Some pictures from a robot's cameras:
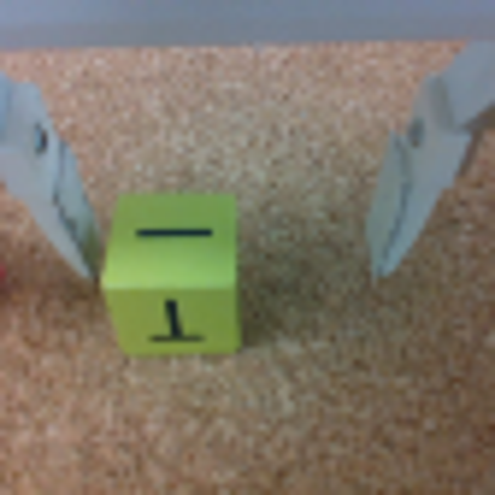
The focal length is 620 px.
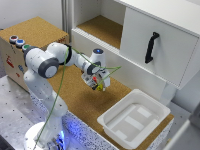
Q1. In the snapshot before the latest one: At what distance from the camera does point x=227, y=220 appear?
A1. Depth: 16.4 cm.

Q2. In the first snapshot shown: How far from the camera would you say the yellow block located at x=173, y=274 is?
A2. The camera is 15.3 cm from the yellow block located at x=173, y=274.

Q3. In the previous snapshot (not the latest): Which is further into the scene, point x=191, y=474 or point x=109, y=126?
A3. That's point x=109, y=126.

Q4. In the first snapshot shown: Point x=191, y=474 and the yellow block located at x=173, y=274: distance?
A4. Estimated: 5.1 cm.

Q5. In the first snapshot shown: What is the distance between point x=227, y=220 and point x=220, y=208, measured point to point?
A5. I get 0.5 cm.

